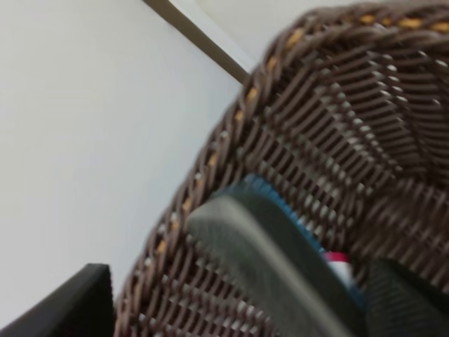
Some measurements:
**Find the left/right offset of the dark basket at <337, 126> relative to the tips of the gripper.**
5.1 centimeters right.

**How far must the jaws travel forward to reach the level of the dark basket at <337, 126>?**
Around 10.0 centimeters.

